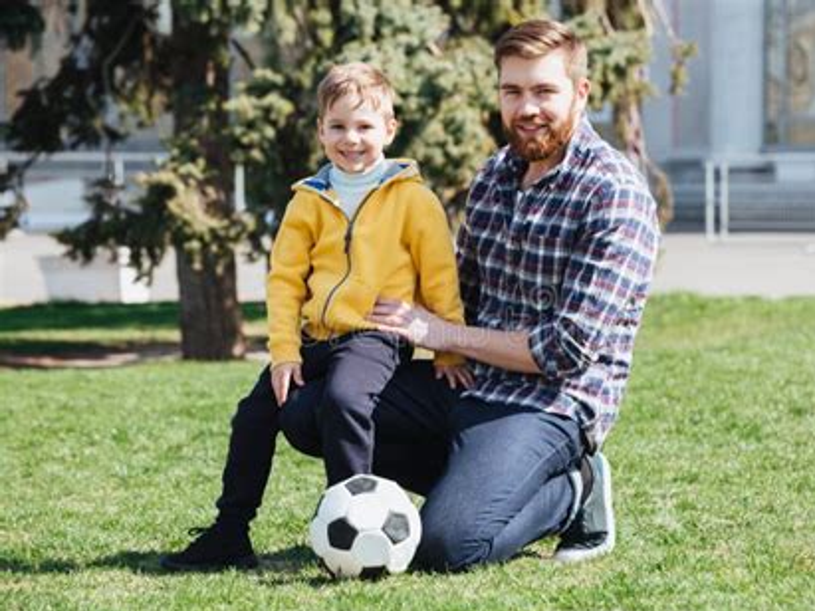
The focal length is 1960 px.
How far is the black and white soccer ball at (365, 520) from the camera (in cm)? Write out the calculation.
Opposite edges: (308, 528), (421, 527)
True size ≈ 32.0 cm
Size in pixels = √((421 - 308)² + (528 - 527)²) = 113 px
Depth = focal length · true size / size in pixels = 1960 · 32.0 / 113 = 555.0 cm
